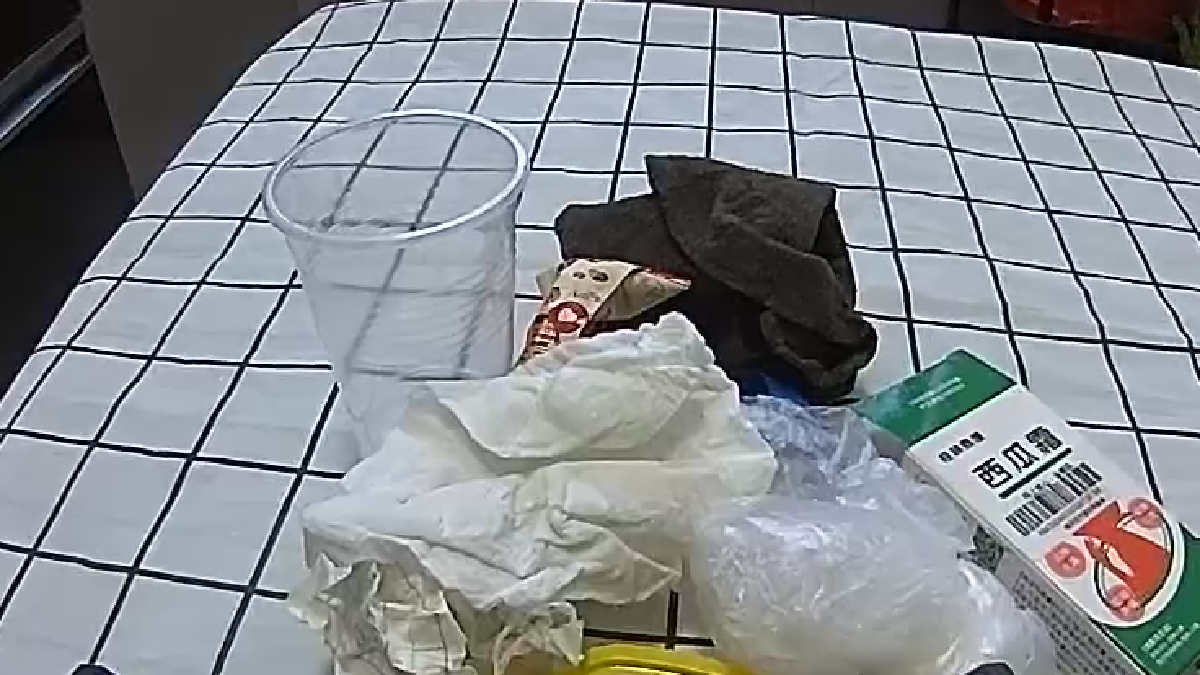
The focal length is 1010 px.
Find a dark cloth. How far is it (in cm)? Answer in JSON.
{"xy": [758, 242], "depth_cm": 28.9}
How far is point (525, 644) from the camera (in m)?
0.218
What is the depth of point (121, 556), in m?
0.283
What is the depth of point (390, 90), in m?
0.507
